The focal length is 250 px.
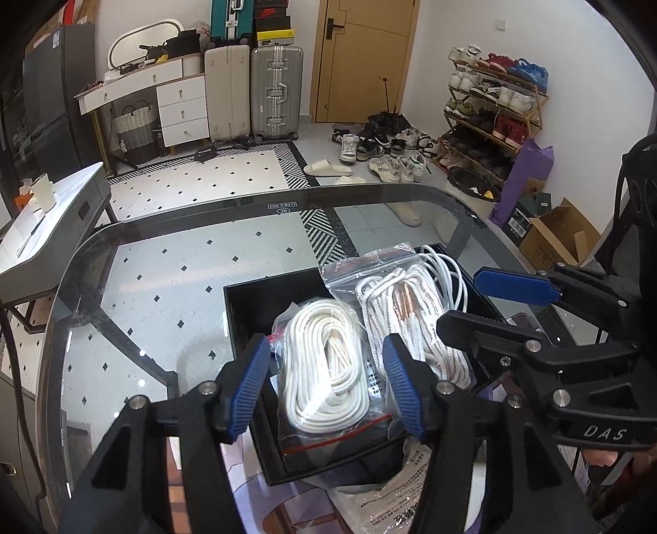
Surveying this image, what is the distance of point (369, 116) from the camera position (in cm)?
195.0

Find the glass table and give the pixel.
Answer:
(164, 267)

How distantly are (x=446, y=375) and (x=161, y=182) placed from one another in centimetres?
156.5

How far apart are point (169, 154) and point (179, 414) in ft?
6.388

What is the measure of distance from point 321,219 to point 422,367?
37.98 inches

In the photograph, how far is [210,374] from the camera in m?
0.556

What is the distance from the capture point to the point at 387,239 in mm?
974

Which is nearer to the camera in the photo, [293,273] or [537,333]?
[537,333]

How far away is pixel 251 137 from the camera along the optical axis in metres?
1.519

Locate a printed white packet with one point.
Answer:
(394,497)

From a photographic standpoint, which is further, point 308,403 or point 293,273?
point 293,273

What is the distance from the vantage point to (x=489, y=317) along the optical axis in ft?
0.505

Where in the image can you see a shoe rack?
[493, 107]

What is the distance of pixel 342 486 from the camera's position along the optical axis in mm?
121

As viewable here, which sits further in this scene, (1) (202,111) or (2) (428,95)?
(2) (428,95)

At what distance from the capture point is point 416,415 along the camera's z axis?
70 millimetres

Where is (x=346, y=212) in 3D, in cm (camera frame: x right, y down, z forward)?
(8.5, -25.9, 106.9)

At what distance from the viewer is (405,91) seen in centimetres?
189.8

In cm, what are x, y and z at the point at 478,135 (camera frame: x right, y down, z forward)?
(103.2, -93.4, 130.3)

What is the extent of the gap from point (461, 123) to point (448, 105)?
0.552 feet

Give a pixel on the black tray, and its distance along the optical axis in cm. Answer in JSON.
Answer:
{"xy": [263, 304], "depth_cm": 16.6}
